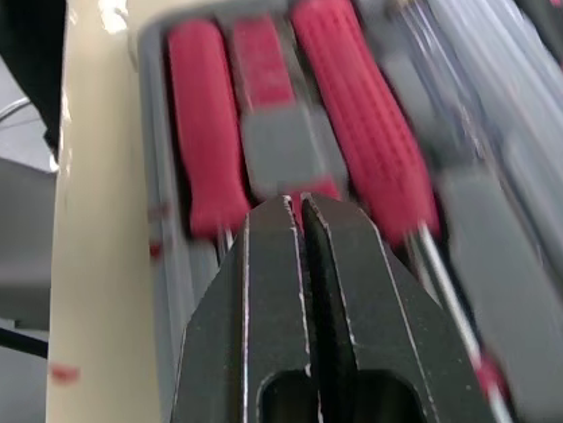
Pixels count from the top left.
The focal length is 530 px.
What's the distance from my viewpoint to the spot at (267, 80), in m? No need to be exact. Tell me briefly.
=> The distance from the camera to the spot at (267, 80) is 0.17m.
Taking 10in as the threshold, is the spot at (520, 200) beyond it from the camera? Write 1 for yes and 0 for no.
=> 0
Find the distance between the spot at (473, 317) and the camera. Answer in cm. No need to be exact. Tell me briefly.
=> The z-distance from the camera to the spot at (473, 317) is 13cm.
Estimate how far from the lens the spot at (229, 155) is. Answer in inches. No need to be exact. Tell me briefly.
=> The estimated depth of the spot at (229, 155) from the camera is 6in.
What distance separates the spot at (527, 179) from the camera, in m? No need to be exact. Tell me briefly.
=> The spot at (527, 179) appears at a camera distance of 0.15m.
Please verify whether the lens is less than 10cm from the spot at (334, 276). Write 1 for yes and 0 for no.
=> 1
